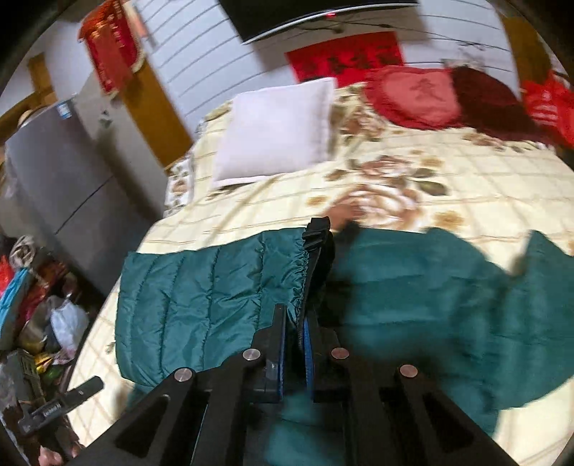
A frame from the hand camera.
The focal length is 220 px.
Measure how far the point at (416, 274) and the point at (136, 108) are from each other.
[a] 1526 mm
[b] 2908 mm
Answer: [a] 1526 mm
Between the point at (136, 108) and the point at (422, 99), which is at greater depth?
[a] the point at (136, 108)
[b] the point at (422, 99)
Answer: [a] the point at (136, 108)
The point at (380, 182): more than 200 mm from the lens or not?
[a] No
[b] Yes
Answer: [b] Yes
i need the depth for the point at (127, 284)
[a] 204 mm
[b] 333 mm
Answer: [a] 204 mm
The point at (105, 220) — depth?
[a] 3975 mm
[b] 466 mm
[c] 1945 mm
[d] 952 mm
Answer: [d] 952 mm
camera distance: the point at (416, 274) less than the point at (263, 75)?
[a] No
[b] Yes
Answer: [b] Yes
